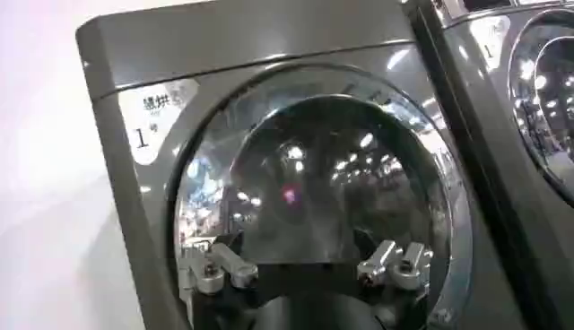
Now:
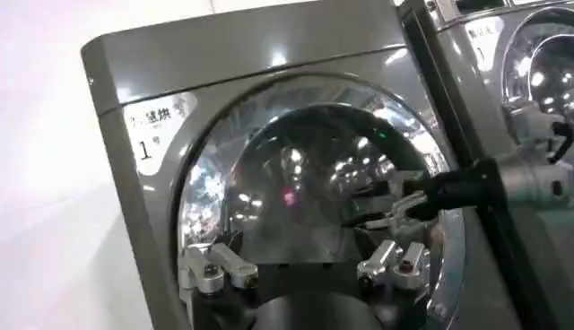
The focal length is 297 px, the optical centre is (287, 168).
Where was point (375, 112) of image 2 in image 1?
[381, 106]
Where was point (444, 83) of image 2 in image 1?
[449, 81]
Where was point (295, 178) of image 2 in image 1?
[296, 175]
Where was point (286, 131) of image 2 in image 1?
[288, 124]
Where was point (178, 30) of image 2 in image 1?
[178, 15]
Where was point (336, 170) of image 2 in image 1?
[338, 170]
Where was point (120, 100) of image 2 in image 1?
[116, 86]
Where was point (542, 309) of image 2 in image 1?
[550, 315]
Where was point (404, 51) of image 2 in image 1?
[411, 47]
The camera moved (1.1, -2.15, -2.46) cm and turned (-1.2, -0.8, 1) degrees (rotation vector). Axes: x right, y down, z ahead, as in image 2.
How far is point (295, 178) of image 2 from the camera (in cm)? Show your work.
Same point in image 1: (296, 175)
Lens distortion: small
Without the rotation = (296, 175) rotated by (1.2, 0.8, -1) degrees = (300, 169)
Disparity in y = 169 - 178 = -9 px, too small to triangulate
Depth: about 55.0 cm
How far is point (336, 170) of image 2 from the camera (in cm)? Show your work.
Same point in image 1: (338, 170)
Lens distortion: small
Without the rotation = (338, 170) rotated by (1.2, 0.8, -1) degrees = (342, 163)
Disparity in y = 163 - 170 = -7 px, too small to triangulate
Depth: about 57.7 cm
